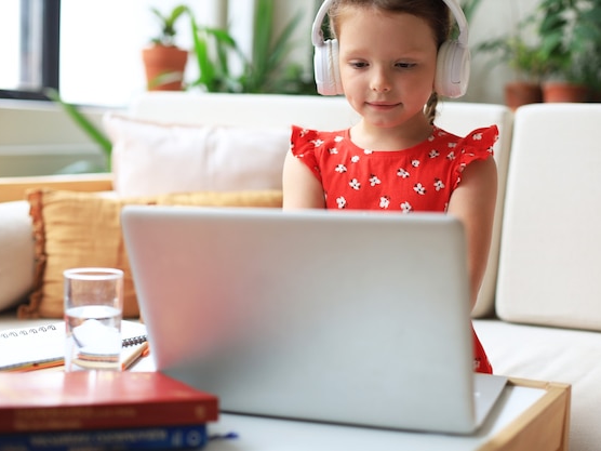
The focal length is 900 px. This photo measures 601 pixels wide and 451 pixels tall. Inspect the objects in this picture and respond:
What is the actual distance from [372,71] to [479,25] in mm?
2576

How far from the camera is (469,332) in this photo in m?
0.81

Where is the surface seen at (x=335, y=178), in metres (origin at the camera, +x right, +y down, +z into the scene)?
(0.05, -0.07, 1.39)

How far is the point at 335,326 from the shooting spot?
857mm

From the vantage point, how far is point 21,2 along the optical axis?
327cm

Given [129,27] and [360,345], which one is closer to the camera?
[360,345]

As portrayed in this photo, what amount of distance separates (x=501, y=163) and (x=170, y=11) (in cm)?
194

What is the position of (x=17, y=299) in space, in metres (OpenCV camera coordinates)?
(-0.65, 0.17, 2.06)

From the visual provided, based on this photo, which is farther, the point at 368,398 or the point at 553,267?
the point at 553,267

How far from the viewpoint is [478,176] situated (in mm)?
1311

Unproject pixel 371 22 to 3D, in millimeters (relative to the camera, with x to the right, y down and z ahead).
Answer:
(98, -281, 1238)

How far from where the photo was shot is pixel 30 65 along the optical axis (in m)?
3.34

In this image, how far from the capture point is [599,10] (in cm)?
317

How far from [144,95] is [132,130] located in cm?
32

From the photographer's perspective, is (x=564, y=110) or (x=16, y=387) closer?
(x=16, y=387)

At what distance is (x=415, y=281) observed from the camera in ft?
2.64

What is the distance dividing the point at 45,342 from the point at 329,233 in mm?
623

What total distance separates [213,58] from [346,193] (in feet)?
8.21

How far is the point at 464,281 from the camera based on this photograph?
2.59 ft

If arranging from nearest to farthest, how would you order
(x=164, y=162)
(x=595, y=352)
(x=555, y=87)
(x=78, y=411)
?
(x=78, y=411), (x=595, y=352), (x=164, y=162), (x=555, y=87)

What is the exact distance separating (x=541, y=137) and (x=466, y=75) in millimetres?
846

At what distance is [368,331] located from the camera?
2.78 feet

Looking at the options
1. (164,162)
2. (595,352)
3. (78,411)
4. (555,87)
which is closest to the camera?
(78,411)
